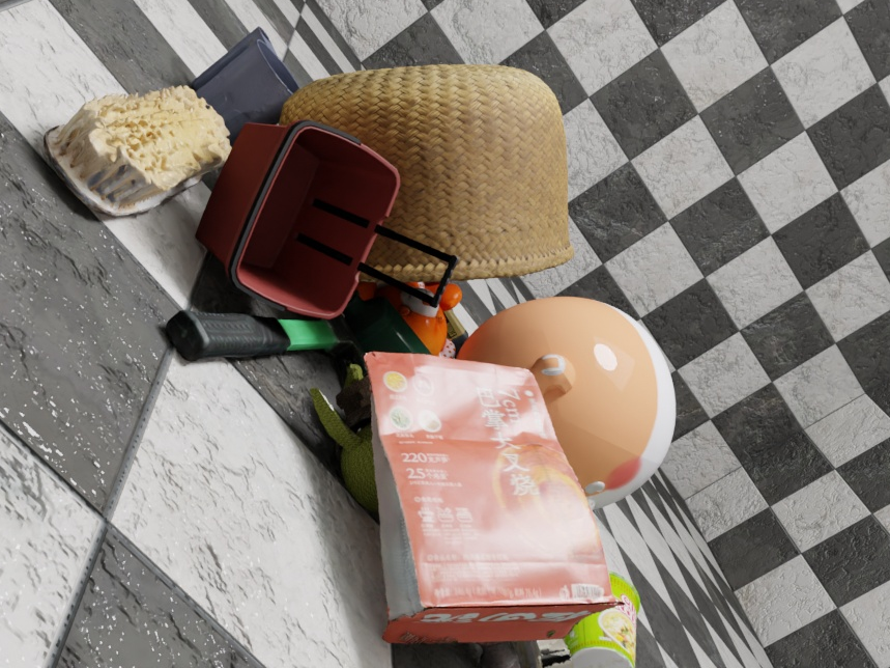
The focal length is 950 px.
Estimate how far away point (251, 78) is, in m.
1.001
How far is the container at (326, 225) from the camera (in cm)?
75.9
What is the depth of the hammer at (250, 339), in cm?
80.0
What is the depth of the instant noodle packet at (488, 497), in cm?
72.4
